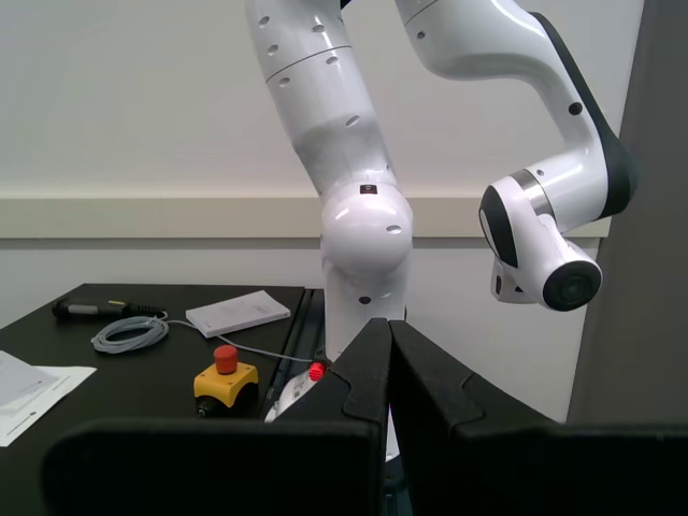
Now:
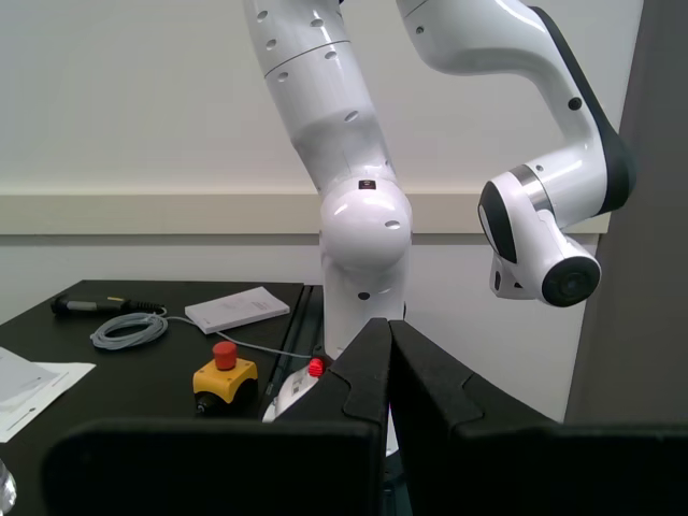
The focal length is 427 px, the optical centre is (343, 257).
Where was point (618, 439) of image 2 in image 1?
on the gripper
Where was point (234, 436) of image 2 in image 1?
on the gripper
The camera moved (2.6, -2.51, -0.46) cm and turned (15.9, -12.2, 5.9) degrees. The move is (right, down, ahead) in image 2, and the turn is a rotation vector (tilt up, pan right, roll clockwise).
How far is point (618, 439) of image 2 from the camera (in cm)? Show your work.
Same point in image 1: it moves with the camera, so can't triangulate
Depth ≈ 3.3 cm
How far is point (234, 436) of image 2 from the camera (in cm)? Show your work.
Same point in image 1: it moves with the camera, so can't triangulate
Depth ≈ 3.3 cm
